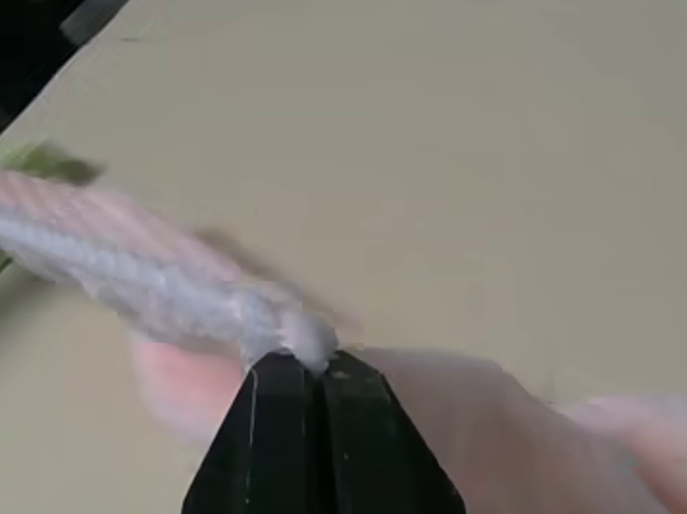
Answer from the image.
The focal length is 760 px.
Which of these two is further from the camera: the spot at pixel 139,27, the spot at pixel 324,484? Tell me briefly.
The spot at pixel 139,27, I'd say.

Between the spot at pixel 585,505 and the spot at pixel 301,251, which is at greater depth? Answer in a sentence.
The spot at pixel 301,251 lies farther out.

How much more distant than the spot at pixel 266,235 is the spot at pixel 27,151? Tell me briefly.
14.2 centimetres more distance.

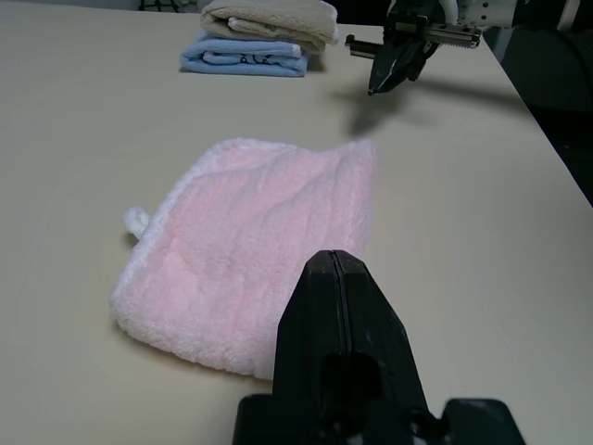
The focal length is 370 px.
Which of these two is further from the camera: the spot at pixel 386,30, the spot at pixel 208,265? Tell me briefly.
The spot at pixel 386,30, I'd say.

Between the spot at pixel 466,99 and the spot at pixel 395,270, which is at greater depth? Answer in a sentence.
The spot at pixel 466,99 lies farther out.

How much more distant than the spot at pixel 280,217 is the spot at pixel 413,99? Tell me briefly.
21.7 centimetres more distance.

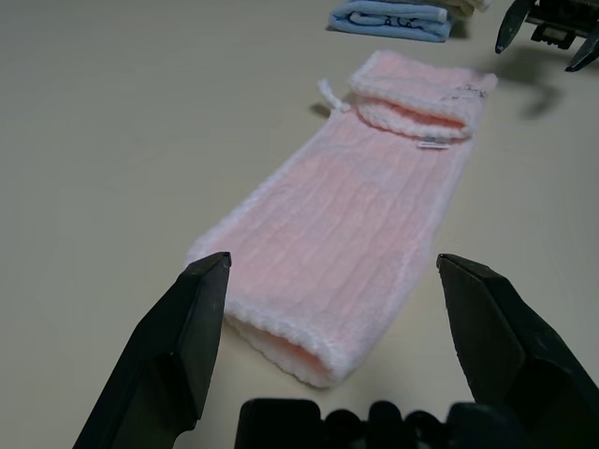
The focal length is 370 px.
Which of these two is further from the camera: the spot at pixel 231,364, the spot at pixel 166,17? Tell me briefly.
The spot at pixel 166,17, I'd say.

Between the spot at pixel 401,16 and the spot at pixel 261,203, which is at greater depth? Answer in a sentence.
The spot at pixel 401,16 lies farther out.

How much more distant than the spot at pixel 219,132 is the spot at pixel 124,51? Tell me briefly.
16.1 centimetres more distance.

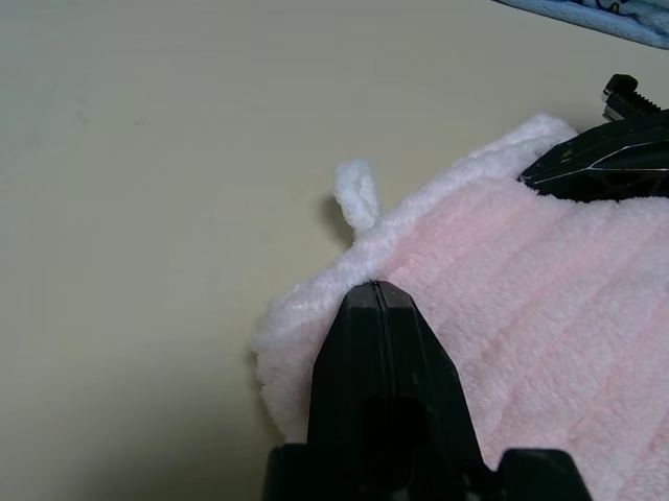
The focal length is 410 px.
Which of these two is further from the camera: the spot at pixel 555,384, the spot at pixel 440,281? Tell me briefly.
The spot at pixel 440,281, I'd say.

Between the spot at pixel 289,135 and the spot at pixel 37,253, which is at greater depth? Answer in a sentence.
The spot at pixel 289,135 lies farther out.

How much more distant than the spot at pixel 570,467 is the spot at pixel 609,175? Tell me briefly.
9.8 centimetres more distance.

